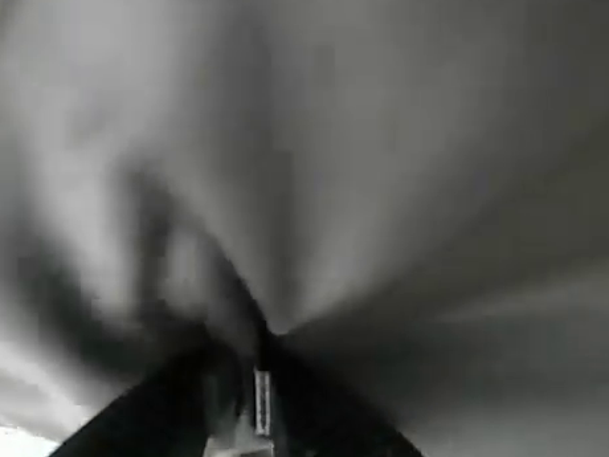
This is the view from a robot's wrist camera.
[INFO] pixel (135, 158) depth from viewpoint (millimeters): 100
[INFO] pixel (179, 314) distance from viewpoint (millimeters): 123
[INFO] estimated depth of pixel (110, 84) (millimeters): 92
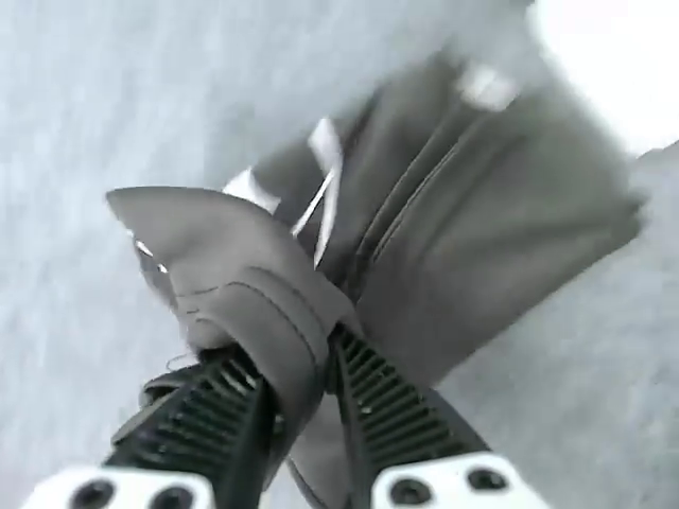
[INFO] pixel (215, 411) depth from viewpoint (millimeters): 93
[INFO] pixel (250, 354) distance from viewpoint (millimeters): 107
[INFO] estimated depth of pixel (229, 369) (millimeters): 105
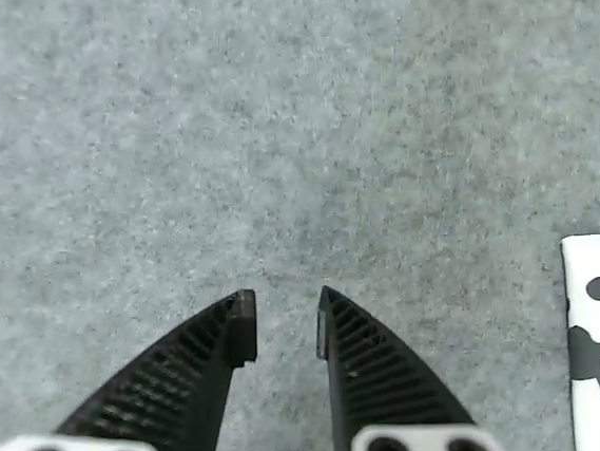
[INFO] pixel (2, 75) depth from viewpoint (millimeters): 161
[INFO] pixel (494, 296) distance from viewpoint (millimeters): 206
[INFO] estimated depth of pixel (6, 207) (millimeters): 163
